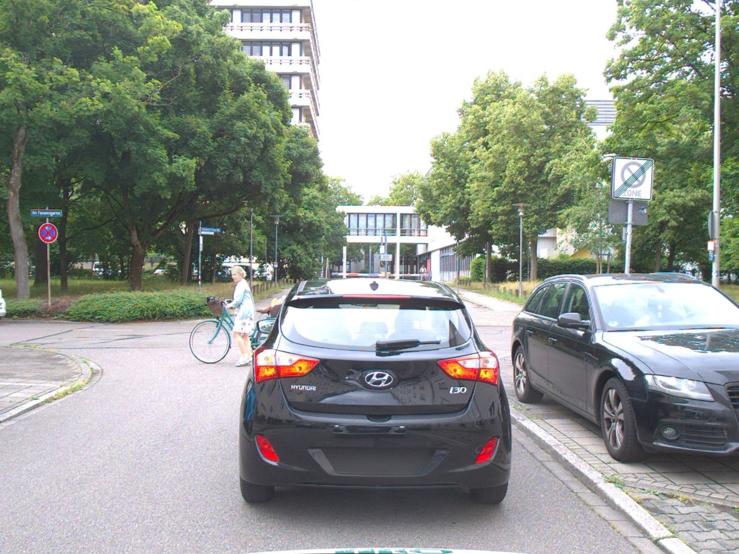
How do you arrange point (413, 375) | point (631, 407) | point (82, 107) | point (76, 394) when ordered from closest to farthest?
point (413, 375), point (631, 407), point (76, 394), point (82, 107)

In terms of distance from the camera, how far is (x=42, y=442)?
22.8 feet

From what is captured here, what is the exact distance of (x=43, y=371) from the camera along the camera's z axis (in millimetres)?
11803

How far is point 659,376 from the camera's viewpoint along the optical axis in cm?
558

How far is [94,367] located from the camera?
1267 centimetres

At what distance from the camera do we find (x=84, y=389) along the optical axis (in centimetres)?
1028

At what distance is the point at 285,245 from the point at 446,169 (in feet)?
48.1

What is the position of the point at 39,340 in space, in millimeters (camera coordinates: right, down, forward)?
(-7571, 1382, 16993)

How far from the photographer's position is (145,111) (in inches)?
1008

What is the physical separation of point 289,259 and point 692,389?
2027 inches

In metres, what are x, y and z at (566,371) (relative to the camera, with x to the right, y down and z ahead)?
(1.90, 0.87, 7.25)

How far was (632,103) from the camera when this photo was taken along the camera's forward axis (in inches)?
1014

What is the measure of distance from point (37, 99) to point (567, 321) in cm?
2156

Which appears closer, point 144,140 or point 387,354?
point 387,354

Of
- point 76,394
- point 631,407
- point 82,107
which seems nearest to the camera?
point 631,407

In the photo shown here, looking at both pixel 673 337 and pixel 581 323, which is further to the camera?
pixel 581 323

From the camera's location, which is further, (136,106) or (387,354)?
(136,106)

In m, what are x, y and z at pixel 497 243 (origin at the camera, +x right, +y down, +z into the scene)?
(9.05, -2.26, 52.87)

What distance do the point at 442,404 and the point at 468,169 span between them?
4551cm

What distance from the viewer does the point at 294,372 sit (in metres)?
4.99

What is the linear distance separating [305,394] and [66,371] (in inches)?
352

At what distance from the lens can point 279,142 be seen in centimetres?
3074

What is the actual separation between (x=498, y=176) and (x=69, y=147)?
959 inches
